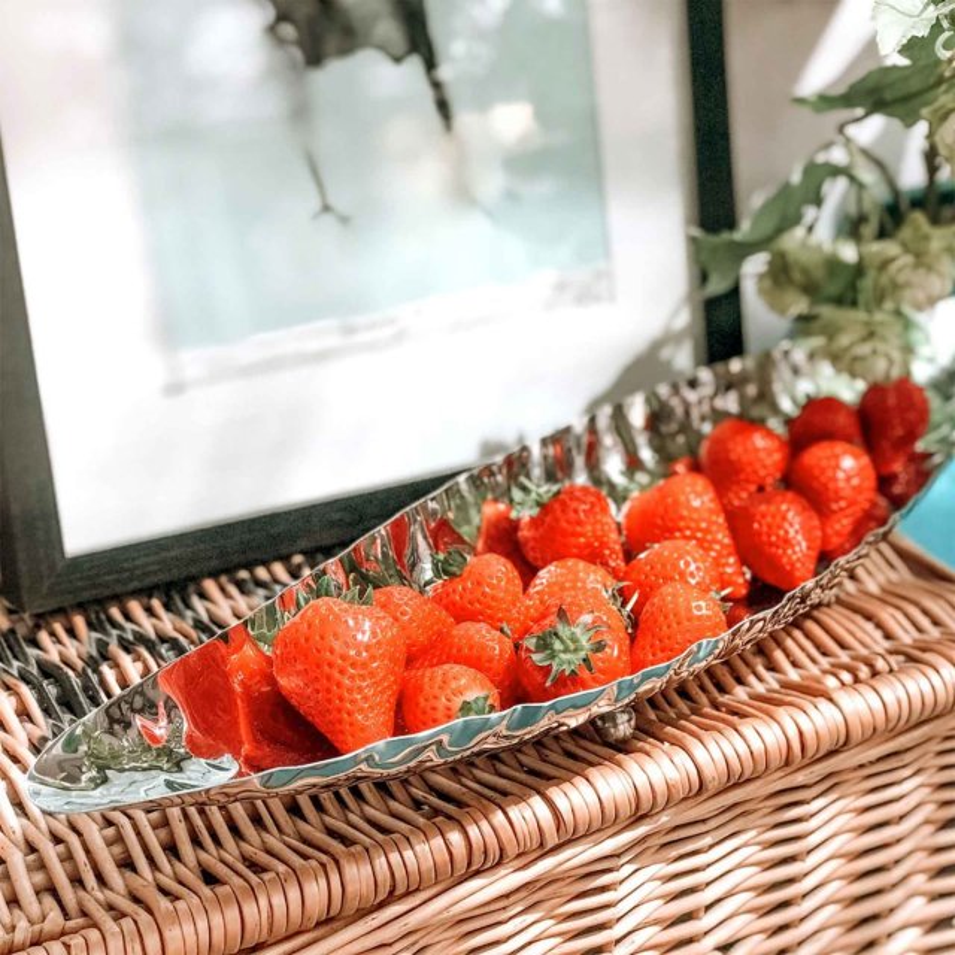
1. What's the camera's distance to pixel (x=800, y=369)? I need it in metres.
0.778 m.
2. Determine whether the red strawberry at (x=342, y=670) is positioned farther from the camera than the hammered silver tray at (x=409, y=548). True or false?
False.
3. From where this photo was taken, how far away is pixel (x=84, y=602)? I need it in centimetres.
66.7 cm.
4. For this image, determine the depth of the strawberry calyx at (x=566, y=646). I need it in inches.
22.3 in.
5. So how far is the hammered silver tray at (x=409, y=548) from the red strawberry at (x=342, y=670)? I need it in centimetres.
11.3 cm.
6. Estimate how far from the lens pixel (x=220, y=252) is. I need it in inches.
26.2 in.
